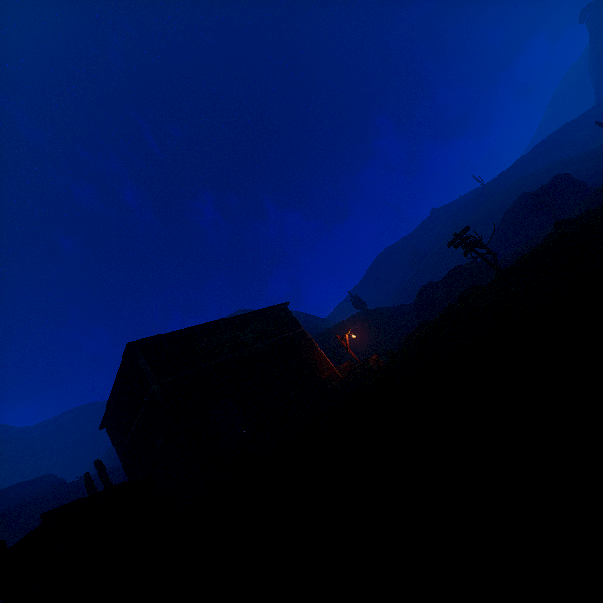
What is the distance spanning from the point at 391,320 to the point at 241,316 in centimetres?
2537

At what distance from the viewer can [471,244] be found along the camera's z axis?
1727 cm

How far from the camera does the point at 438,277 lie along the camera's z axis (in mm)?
63000

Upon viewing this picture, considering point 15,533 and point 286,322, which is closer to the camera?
point 286,322

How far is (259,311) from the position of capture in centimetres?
1872

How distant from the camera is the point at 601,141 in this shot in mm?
67125

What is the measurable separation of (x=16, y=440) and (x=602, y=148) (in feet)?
470

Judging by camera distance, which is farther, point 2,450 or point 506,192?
point 2,450

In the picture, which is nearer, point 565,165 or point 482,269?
point 482,269

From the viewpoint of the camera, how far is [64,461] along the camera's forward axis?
72.5m

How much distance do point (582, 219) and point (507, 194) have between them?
175 ft

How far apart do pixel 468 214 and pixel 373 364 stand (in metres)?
75.3

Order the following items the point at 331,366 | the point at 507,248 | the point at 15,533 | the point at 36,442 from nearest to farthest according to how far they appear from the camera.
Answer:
the point at 331,366, the point at 15,533, the point at 507,248, the point at 36,442

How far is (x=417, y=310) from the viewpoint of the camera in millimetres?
34250

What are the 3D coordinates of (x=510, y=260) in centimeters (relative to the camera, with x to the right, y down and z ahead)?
(1891, -371, 2731)

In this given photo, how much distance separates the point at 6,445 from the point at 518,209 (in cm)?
11645

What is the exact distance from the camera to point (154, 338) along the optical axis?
13648 millimetres

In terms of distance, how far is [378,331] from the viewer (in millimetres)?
35812

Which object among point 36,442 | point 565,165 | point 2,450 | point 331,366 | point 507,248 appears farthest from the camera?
point 36,442

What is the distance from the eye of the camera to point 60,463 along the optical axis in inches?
2808

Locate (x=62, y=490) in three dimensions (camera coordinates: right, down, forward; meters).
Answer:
(-26.74, 21.15, 33.75)

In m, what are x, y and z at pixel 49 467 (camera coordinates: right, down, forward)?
(-57.21, 37.75, 68.44)

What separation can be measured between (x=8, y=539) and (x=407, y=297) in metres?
70.1
